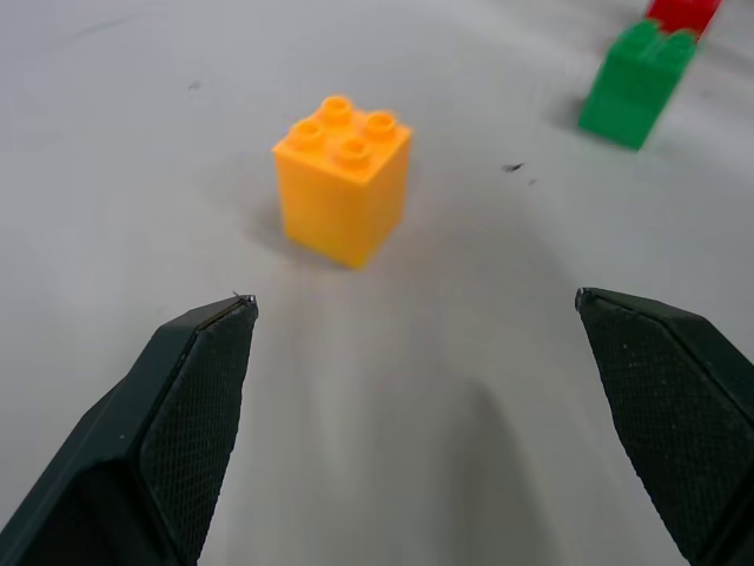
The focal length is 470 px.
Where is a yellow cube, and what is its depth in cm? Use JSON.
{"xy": [342, 159], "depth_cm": 13.7}
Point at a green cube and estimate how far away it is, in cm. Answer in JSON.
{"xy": [642, 70], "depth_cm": 18.8}
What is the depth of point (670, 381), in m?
0.07
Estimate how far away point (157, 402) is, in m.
0.06
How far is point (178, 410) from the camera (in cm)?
6.4
